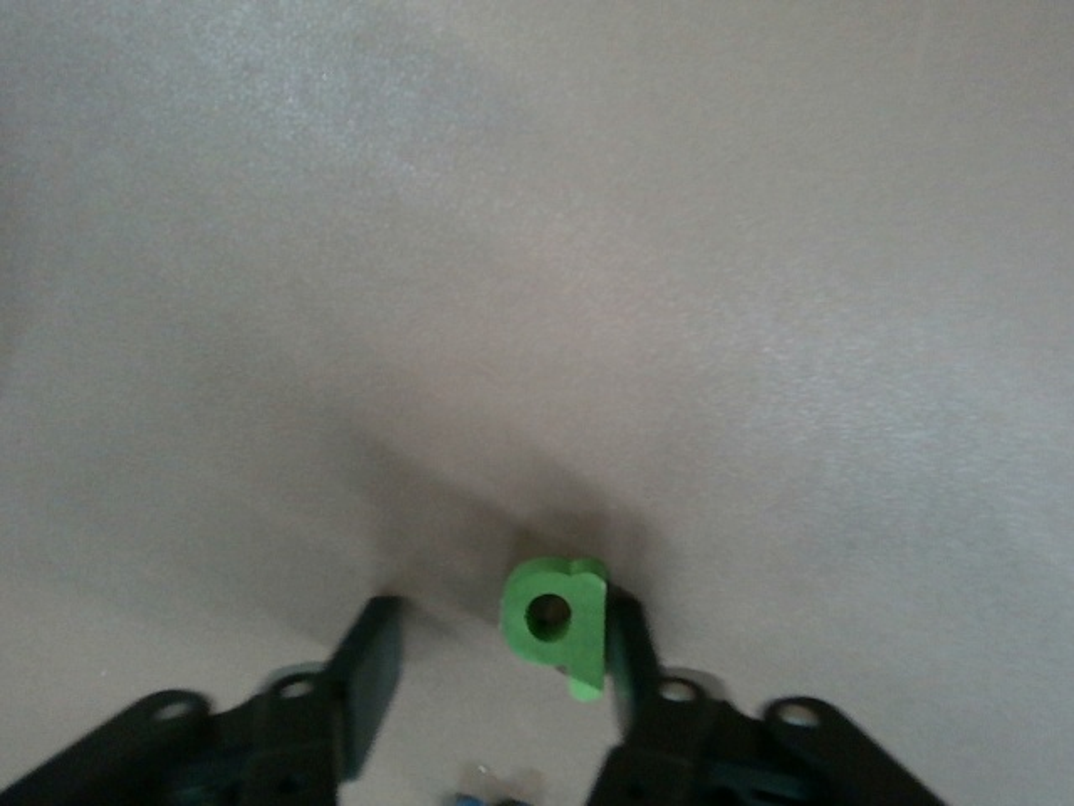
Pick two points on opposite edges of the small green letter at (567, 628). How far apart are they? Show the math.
Actual size ≈ 2.3 cm
Opposite edges: (501, 627), (604, 629)
Size in the image = √((604 - 501)² + (629 - 627)²) = 103 px
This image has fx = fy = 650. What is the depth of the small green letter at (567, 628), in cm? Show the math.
Distance = focal length × actual size / size in the image = 650 × 2.3 / 103 = 14.5 cm
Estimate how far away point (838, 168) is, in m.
0.132
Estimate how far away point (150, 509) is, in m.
0.151
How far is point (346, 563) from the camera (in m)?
0.152
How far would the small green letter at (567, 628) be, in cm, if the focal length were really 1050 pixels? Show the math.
Distance = focal length × actual size / size in the image = 1050 × 2.3 / 103 = 23.4 cm
